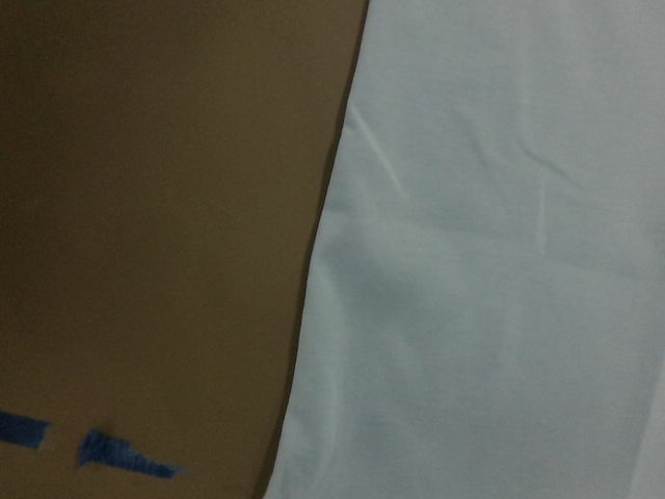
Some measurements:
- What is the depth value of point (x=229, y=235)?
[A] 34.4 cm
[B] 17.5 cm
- B
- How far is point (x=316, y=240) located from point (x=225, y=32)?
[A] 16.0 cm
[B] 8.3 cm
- B
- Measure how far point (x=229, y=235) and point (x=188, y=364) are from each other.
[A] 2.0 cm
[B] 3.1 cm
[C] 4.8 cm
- C
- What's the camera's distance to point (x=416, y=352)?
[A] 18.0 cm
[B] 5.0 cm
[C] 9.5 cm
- A
